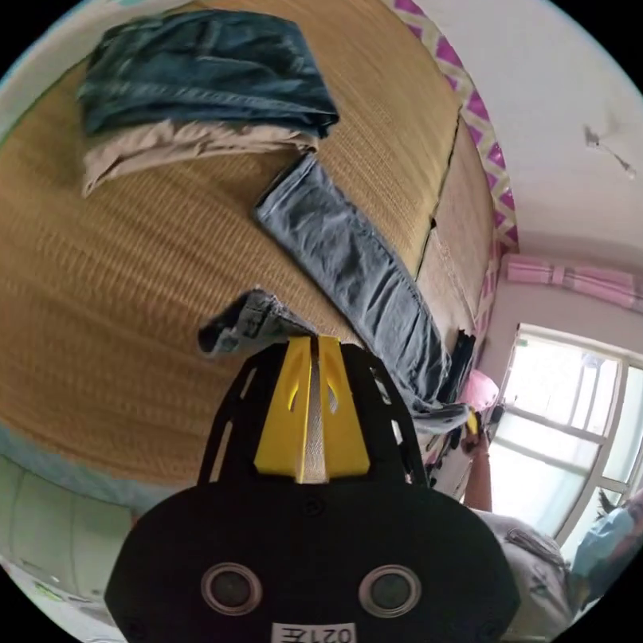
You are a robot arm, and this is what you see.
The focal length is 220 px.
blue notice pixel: not visible
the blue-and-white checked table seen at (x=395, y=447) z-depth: not in view
gray jeans pixel: (x=355, y=263)
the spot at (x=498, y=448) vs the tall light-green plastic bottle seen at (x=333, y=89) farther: not in this picture
